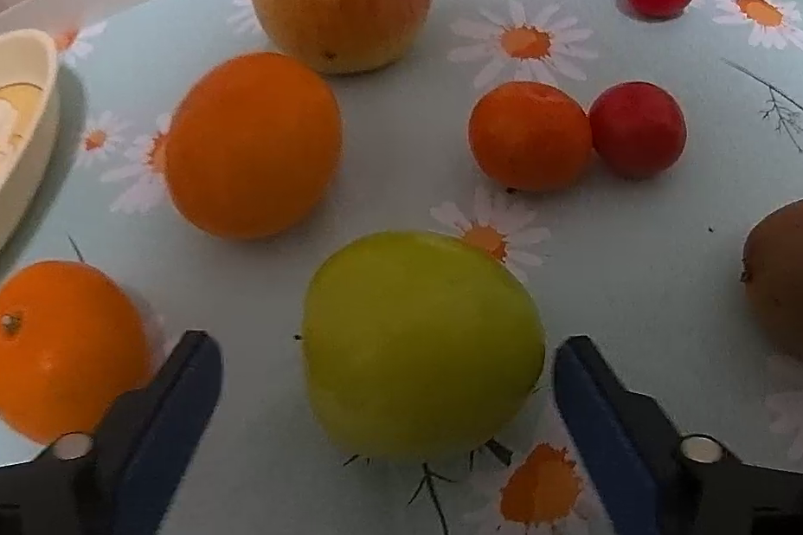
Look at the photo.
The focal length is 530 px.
**Where in the image can you see an orange?**
(x=61, y=350)

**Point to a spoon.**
not in view

**I'm about to grab the large green apple. How wide is it in cm? Roughly is fine. Write numbers in words.**
five centimetres

